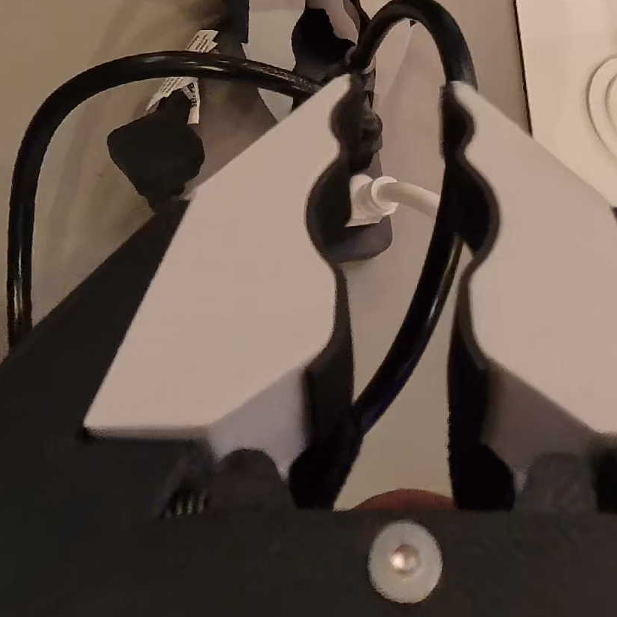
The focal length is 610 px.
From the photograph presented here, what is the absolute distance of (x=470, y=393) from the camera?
79mm

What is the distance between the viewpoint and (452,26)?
157 mm

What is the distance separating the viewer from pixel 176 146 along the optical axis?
27.1 cm

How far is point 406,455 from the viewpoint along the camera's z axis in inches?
12.44

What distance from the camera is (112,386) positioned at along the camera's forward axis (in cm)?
7.6

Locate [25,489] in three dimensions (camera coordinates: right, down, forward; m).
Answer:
(-0.026, 0.015, 0.069)

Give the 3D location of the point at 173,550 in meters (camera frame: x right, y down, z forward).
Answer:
(-0.010, 0.018, 0.059)

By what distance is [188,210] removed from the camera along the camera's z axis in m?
0.096

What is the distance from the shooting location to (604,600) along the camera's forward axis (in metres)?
0.052

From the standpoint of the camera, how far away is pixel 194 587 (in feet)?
0.188

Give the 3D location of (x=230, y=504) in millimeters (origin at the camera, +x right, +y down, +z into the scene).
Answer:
(-6, 16, 65)

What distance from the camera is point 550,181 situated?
0.304 ft
